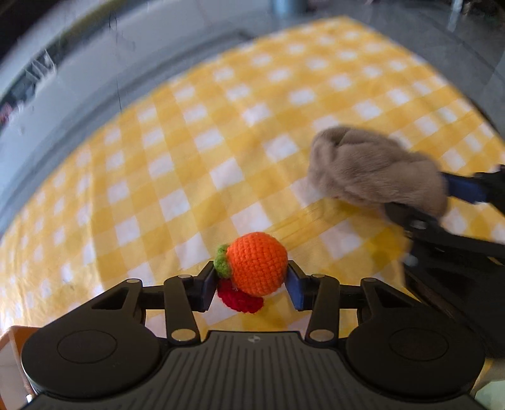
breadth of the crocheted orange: 31 mm
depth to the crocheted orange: 117 mm
